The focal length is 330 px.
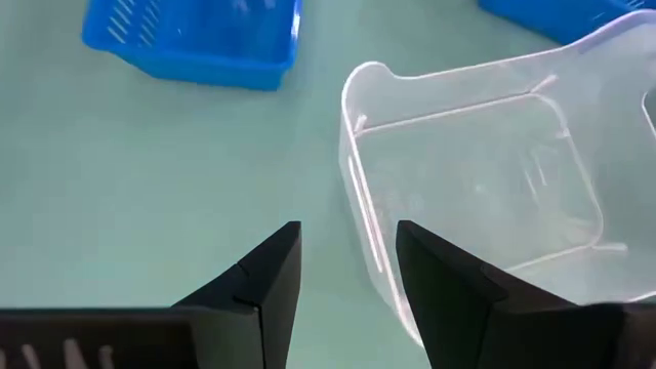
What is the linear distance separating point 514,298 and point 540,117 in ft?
0.779

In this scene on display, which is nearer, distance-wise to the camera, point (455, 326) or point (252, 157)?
point (455, 326)

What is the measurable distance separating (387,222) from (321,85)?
106 millimetres

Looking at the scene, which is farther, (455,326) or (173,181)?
(173,181)

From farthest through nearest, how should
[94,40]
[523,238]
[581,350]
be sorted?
[523,238]
[94,40]
[581,350]

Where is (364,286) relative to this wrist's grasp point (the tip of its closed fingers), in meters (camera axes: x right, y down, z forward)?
(0.014, 0.047, 0.104)

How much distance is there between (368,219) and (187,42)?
17.6 centimetres

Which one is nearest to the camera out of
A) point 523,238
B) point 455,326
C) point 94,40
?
point 455,326

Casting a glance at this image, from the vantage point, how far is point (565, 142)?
0.248m

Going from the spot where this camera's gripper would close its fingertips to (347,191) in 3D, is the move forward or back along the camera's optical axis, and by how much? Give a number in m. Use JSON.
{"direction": "forward", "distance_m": 0.116}

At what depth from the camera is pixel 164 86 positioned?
0.740 feet

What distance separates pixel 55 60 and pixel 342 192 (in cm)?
21.0

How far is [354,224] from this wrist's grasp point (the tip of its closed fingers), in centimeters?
11.2

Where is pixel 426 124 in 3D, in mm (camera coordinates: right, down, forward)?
(72, -42, 240)

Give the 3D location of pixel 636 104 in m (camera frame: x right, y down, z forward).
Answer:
(0.243, -0.062, 0.261)

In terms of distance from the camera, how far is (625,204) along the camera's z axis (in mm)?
243

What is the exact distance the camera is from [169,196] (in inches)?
8.36

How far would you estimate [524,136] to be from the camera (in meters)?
0.246

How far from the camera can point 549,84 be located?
0.841ft

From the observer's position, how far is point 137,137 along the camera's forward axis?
0.713 ft

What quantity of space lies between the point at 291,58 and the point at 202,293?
14.7 cm

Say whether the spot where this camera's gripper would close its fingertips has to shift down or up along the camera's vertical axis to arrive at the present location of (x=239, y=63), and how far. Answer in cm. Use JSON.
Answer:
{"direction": "up", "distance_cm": 8.2}

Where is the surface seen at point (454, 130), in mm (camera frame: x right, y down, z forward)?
(92, -38, 241)

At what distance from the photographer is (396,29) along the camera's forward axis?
0.252 m

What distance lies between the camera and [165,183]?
21.4 cm

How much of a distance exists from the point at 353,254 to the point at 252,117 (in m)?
0.114

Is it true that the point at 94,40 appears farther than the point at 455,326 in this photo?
Yes
